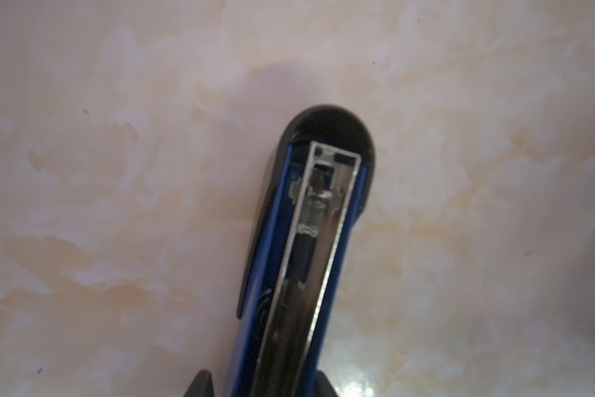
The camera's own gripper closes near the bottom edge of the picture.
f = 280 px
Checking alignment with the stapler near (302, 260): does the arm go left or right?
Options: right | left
right

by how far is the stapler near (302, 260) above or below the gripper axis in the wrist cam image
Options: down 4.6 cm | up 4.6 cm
up 4.6 cm

